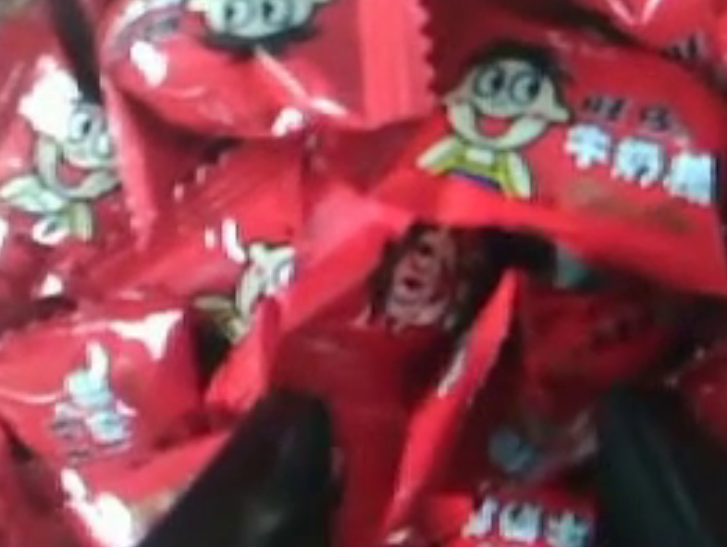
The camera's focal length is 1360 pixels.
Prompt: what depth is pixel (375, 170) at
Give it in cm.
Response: Around 12.9 cm

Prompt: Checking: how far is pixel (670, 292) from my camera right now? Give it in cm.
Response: Around 13.3 cm

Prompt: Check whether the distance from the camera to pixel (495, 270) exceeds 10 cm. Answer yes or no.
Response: Yes

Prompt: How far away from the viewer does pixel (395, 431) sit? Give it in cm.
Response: Around 13.8 cm

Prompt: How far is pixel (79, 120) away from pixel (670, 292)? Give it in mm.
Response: Around 64 mm

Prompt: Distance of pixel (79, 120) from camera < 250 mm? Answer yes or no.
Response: Yes

